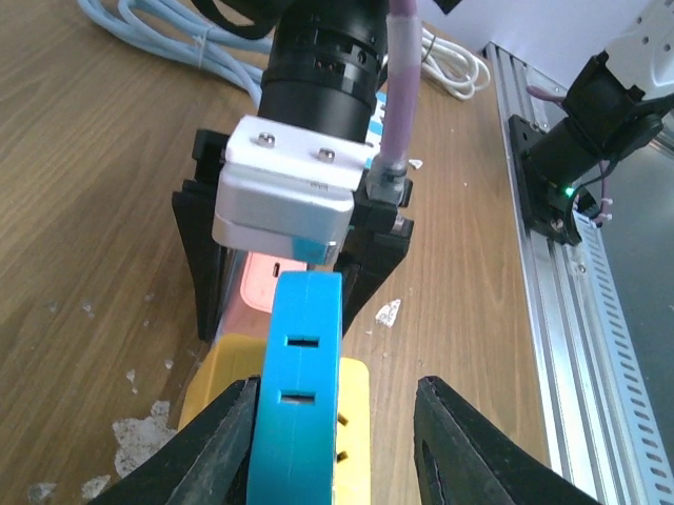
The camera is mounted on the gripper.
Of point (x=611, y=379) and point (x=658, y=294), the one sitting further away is point (x=658, y=294).
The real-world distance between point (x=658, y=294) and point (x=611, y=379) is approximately 18.7 cm.
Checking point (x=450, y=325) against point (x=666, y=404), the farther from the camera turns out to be point (x=666, y=404).
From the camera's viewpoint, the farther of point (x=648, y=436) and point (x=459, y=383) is point (x=648, y=436).
